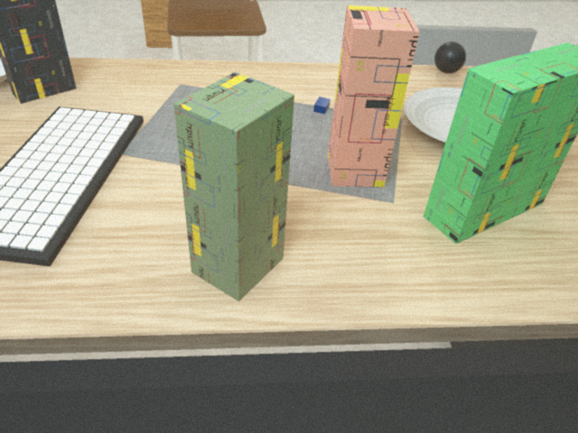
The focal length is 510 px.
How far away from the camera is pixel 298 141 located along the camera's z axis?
0.75m

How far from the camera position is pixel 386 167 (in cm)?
65.0

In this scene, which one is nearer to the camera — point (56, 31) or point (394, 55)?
point (394, 55)

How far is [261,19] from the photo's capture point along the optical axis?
2354 mm

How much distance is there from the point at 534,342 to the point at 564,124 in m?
0.74

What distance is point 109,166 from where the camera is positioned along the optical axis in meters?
0.66

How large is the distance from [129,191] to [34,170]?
12.2 cm

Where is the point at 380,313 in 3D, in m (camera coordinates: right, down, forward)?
(0.093, 0.099, 0.514)

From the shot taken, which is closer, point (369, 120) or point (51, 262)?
point (51, 262)

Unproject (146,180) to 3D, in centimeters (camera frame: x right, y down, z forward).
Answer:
(-18.4, -4.6, 65.7)

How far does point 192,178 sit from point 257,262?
11.6cm

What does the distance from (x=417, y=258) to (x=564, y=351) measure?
25.9 centimetres

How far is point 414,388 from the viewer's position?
31.0cm

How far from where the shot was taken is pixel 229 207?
1.438ft

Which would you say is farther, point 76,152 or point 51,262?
point 76,152

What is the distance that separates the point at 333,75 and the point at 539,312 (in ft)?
1.84

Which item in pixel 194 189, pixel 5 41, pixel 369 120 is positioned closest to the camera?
pixel 194 189

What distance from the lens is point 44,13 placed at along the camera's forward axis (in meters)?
0.74

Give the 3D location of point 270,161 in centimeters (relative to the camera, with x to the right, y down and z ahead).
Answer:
(-1.6, -4.8, 44.6)

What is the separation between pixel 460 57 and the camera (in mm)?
913

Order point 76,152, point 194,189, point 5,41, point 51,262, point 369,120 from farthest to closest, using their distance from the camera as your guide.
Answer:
point 5,41 > point 76,152 > point 369,120 > point 51,262 > point 194,189

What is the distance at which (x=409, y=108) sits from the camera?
803 mm

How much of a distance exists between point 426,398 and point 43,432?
23.9 cm
